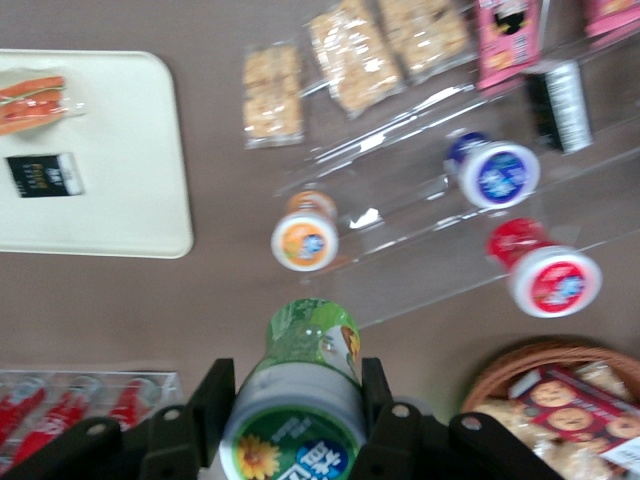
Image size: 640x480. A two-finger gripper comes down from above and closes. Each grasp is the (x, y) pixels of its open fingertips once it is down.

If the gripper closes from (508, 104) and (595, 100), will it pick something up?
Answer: Yes

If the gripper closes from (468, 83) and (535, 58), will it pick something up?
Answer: No

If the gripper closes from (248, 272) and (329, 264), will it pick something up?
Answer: No

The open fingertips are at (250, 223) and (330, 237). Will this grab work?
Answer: No

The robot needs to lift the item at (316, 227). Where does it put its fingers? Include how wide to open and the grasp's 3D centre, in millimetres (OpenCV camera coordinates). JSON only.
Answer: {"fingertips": [[269, 221], [347, 242]], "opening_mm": 79, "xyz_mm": [-15, -8, 377]}

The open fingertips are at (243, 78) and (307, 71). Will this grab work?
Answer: Yes

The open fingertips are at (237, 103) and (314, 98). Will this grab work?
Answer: Yes

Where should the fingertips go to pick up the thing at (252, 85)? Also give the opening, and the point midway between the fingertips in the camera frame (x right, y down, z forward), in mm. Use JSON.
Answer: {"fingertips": [[239, 96], [311, 94]], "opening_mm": 83, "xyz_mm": [-56, -166, 439]}

